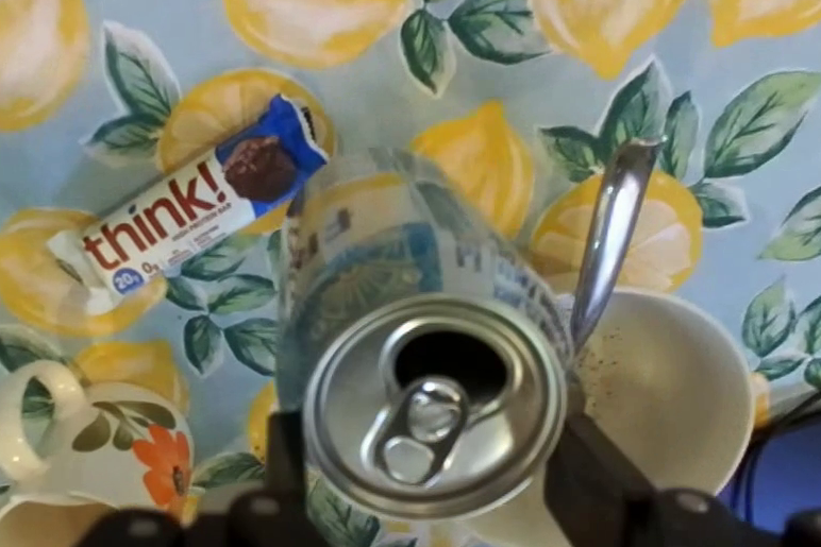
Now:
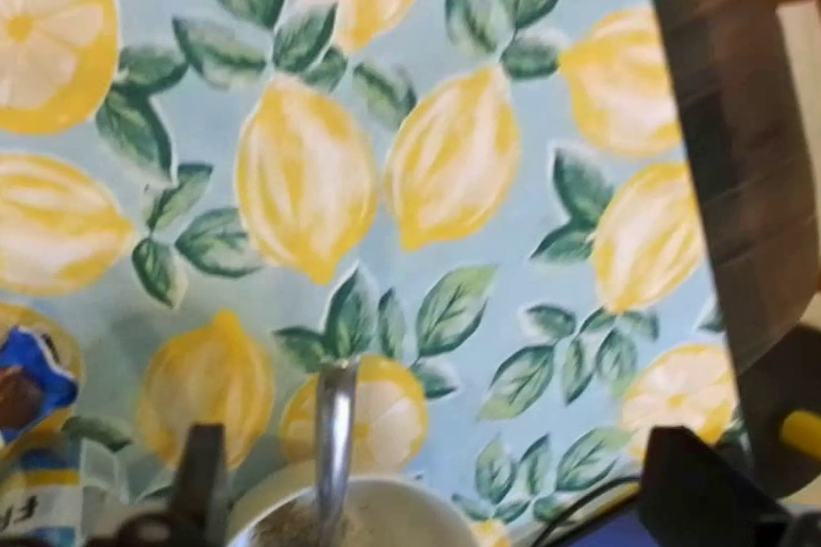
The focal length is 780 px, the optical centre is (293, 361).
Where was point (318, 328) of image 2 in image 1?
[593, 131]
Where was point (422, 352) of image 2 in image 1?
[710, 171]
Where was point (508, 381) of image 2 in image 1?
[809, 217]
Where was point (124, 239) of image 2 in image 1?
[396, 10]
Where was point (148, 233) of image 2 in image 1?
[422, 4]
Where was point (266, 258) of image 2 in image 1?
[548, 43]
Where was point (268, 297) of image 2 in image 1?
[542, 90]
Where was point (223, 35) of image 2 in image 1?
out of view
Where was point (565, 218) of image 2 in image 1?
out of view
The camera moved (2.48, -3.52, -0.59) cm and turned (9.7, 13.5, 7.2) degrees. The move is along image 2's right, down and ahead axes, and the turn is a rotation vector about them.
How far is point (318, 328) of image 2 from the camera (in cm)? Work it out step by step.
Match in image 1: (593, 131)
Lens distortion: small
Without the rotation = (593, 131) rotated by (-9.7, -13.5, -7.2) degrees = (370, 256)
Parallax in y = 256 - 328 = -72 px
Pixels from centre = 256 - 361 = -105 px
Depth = (focal length × move down - pixels from centre × move ahead) / parallax = (780 × (-3.52) - (-105) × (-0.59)) / (-72) = (-2745.6 - 61.95) / (-72) = -2807.55 / (-72) = 39.0 cm
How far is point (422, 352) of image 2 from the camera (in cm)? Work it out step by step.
Match in image 1: (710, 171)
Lens distortion: small
Without the rotation = (710, 171) rotated by (-9.7, -13.5, -7.2) degrees = (473, 283)
Parallax in y = 283 - 352 = -69 px
Pixels from centre = 283 - 361 = -78 px
Depth = (focal length × move down - pixels from centre × move ahead) / parallax = (780 × (-3.52) - (-78) × (-0.59)) / (-69) = (-2745.6 - 46.02) / (-69) = -2791.62 / (-69) = 40.5 cm
